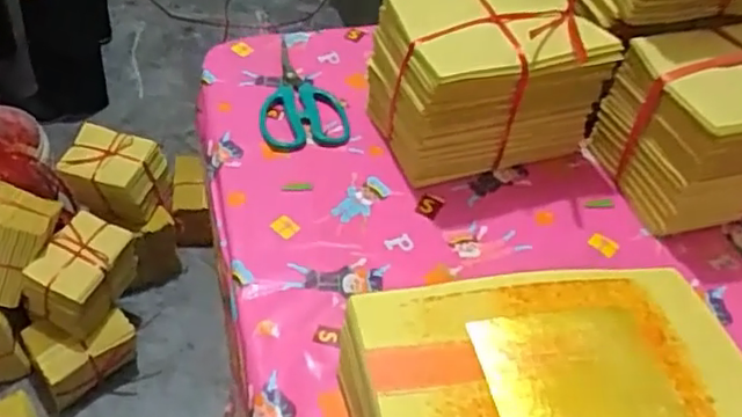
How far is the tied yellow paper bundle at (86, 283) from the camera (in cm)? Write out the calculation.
Edges: (106, 221), (34, 319)
Actual span ≈ 21.6 cm
Span in the image = √((106 − 34)² + (319 − 221)²) = 122 px
Focal length ≈ 710 px
Distance from the camera = focal length × actual span ÷ span in the image = 710 × 21.6 ÷ 122 = 125.7 cm
